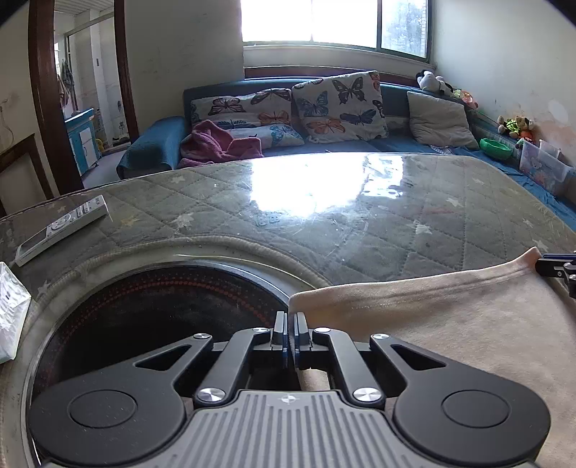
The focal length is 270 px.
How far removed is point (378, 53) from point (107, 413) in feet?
9.605

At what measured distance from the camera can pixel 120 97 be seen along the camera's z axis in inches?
111.73

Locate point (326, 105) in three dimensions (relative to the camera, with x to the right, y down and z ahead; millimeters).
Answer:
(230, -913, 1464)

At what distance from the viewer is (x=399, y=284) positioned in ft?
0.605

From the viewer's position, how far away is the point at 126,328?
16.8cm

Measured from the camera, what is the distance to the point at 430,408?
0.166 feet

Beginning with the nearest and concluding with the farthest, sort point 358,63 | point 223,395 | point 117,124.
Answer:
point 223,395 < point 358,63 < point 117,124

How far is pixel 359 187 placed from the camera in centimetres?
31.9

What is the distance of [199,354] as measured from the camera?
0.082 meters

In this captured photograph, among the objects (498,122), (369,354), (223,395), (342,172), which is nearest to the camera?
(223,395)

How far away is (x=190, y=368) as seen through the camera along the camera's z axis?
0.073 m

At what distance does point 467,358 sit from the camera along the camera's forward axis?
5.37 inches

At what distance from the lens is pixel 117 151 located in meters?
2.760

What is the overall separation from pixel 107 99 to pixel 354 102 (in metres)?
3.593

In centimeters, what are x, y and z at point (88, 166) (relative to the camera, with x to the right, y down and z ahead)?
(-224.4, -97.7, 225.1)

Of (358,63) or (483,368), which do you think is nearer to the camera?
(483,368)

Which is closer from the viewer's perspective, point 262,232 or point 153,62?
point 262,232

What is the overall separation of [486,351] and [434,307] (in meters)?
0.053

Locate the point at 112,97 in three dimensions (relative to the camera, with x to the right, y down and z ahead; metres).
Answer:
(-2.598, -2.293, 2.769)

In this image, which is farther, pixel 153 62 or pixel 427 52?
pixel 427 52

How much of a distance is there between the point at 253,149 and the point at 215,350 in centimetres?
119.7

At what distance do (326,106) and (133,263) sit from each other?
159.2 cm

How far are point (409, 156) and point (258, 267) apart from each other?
0.368 m
